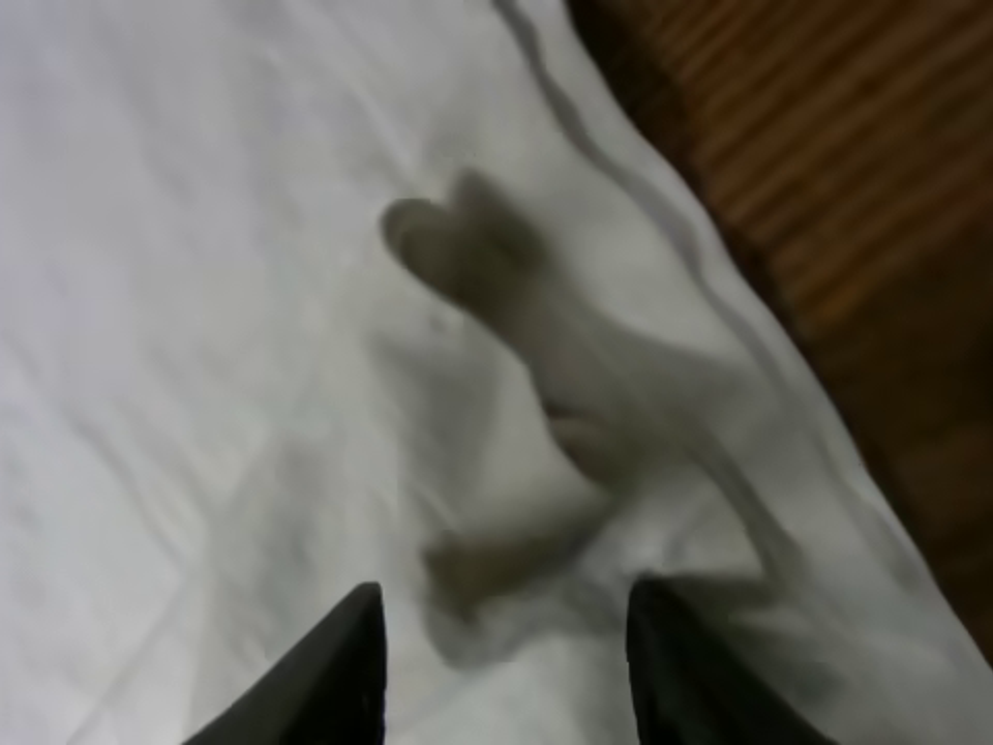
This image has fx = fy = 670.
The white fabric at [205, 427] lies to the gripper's left.
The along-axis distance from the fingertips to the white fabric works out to 5.1 centimeters.
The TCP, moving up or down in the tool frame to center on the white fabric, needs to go 0.2 centimeters up.
